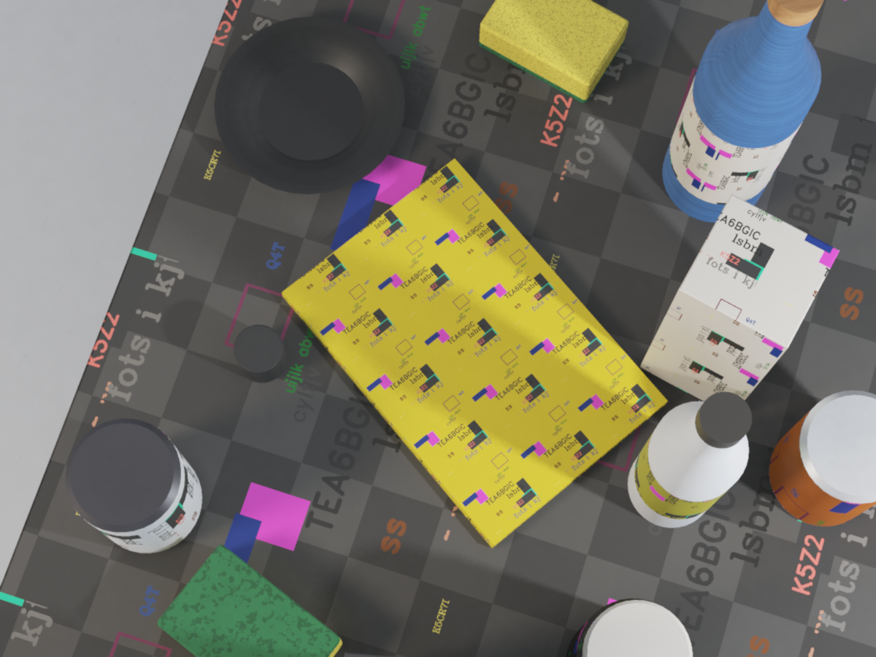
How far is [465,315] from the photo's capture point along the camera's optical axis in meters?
1.20

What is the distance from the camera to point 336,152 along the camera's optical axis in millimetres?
1240

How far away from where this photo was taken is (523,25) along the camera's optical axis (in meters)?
1.23

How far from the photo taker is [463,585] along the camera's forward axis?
3.812 feet

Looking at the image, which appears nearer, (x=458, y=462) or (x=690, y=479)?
(x=690, y=479)

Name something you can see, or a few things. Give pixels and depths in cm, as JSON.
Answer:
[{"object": "book", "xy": [474, 351], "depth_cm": 119.5}, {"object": "box", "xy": [739, 303], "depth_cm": 100.8}]

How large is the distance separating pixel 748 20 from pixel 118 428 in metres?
0.47

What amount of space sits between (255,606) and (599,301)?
328 mm

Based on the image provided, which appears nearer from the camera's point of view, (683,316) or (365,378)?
(683,316)

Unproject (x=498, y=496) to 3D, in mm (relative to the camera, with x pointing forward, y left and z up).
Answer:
(1168, -42, -117)

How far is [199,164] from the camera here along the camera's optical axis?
1241mm

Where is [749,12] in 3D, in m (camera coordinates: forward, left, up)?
(1.274, -0.237, 0.240)

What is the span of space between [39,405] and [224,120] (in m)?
0.83

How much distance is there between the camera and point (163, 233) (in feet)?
4.03

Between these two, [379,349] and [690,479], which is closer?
[690,479]

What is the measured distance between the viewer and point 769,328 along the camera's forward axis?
100.4 cm

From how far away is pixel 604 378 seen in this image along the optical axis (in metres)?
1.19

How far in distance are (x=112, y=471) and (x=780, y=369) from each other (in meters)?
0.48
